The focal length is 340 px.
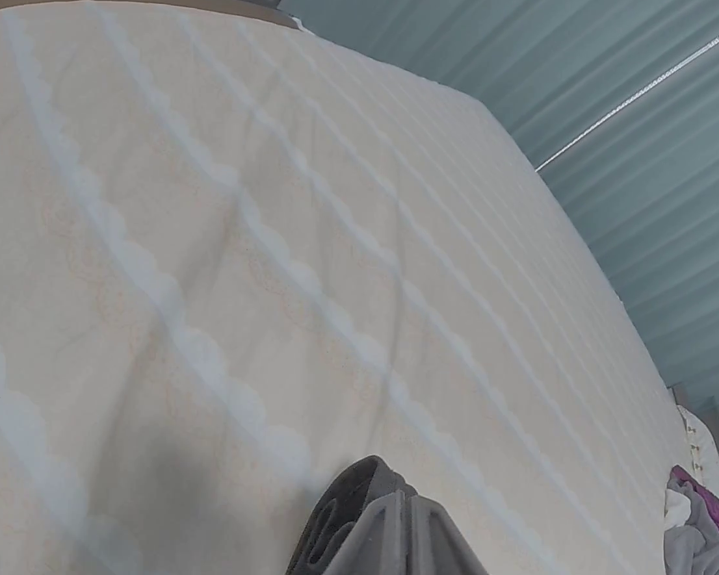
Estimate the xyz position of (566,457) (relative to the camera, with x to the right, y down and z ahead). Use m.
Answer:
(0.207, 0.169, 0.272)

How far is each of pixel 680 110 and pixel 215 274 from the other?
159.1cm

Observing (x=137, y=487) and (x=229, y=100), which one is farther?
(x=229, y=100)

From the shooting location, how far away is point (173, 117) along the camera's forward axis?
209mm

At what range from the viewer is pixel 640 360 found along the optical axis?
30.52 inches

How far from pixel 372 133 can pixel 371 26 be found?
5.104ft

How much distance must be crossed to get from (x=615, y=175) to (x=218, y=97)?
1425 millimetres

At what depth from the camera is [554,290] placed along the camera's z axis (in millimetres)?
487

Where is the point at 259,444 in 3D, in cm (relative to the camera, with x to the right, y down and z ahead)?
(-4.5, 6.7, 13.6)

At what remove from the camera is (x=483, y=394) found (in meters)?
0.243

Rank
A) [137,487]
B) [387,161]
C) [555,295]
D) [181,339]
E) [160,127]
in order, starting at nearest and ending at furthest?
1. [137,487]
2. [181,339]
3. [160,127]
4. [387,161]
5. [555,295]

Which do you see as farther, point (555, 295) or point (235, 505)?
point (555, 295)

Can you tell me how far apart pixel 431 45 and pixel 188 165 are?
5.097 ft

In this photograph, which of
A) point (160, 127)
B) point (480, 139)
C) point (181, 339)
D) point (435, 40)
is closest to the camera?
point (181, 339)

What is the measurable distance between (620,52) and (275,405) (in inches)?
62.35

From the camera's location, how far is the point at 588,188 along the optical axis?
1160 mm

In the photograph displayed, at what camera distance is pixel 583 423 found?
328 mm

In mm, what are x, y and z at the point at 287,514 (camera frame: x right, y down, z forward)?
(-34, 95, 124)

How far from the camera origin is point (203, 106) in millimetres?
232

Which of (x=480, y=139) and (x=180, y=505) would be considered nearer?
(x=180, y=505)

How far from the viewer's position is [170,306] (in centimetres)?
14.4

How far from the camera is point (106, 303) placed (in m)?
0.128

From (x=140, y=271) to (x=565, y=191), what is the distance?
1.474m
